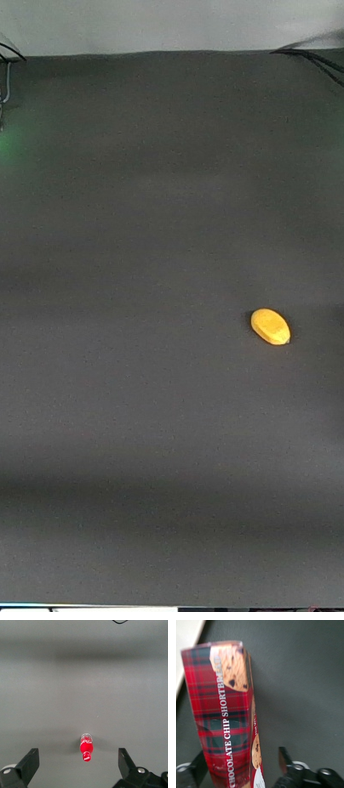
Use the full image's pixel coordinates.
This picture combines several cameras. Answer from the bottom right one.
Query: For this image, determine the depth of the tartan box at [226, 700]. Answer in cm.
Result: 9.6 cm
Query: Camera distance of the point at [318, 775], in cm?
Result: 9.9 cm
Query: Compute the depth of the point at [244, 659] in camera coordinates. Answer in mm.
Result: 93 mm
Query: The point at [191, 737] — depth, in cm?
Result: 17.6 cm
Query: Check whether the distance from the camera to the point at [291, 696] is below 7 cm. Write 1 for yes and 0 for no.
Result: 0
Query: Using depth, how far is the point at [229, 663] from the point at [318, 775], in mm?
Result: 101 mm
